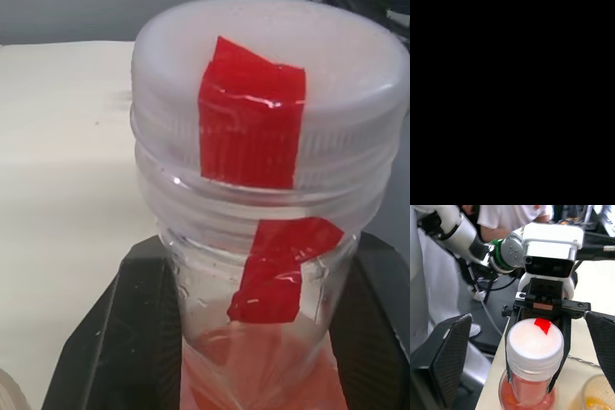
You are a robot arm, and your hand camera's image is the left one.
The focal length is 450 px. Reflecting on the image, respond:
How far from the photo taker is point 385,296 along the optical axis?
0.063m

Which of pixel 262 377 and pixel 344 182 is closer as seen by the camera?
pixel 344 182

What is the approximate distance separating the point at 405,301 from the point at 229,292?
0.082ft

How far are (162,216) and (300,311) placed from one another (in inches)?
1.03

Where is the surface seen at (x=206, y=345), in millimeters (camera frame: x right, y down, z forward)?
(0, 24, 78)

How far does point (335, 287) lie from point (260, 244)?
0.019m

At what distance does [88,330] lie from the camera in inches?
2.49

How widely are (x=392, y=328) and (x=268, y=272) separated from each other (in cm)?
1.8

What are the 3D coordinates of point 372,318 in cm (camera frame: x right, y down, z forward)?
(2.4, 1.6, 6.3)

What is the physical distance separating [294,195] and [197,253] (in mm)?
18

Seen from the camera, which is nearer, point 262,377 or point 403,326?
point 403,326

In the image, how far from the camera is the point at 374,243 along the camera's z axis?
0.238 ft

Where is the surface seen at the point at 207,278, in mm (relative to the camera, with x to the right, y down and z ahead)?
(0, 11, 69)

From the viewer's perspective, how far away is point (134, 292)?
66 millimetres

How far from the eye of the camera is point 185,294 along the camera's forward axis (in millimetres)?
73

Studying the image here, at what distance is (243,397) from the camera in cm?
8.4

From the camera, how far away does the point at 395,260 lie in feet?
0.227

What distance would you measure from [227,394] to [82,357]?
1.35 inches

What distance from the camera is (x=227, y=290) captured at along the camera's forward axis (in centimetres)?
6.8

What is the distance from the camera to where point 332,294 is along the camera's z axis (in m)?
0.072
